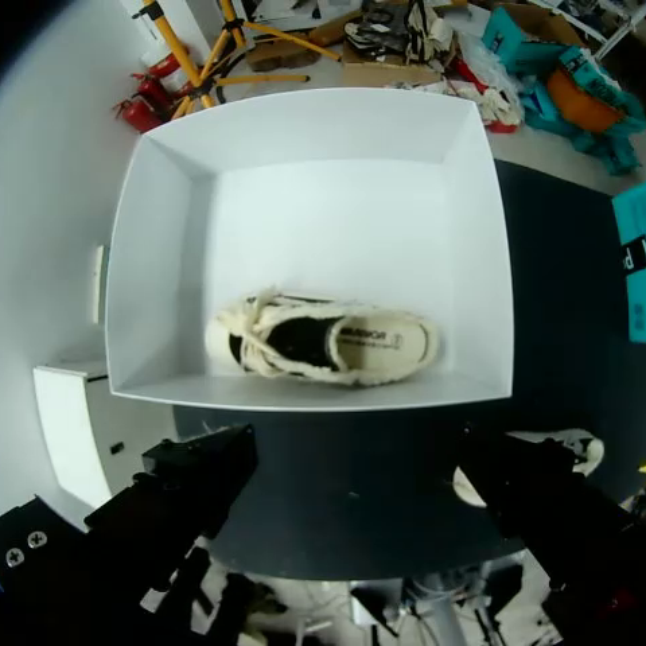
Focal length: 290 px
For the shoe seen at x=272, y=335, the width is 7.3cm.
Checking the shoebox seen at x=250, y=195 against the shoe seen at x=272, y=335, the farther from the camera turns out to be the shoebox.
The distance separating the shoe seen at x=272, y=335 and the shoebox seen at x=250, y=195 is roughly 20.7cm.
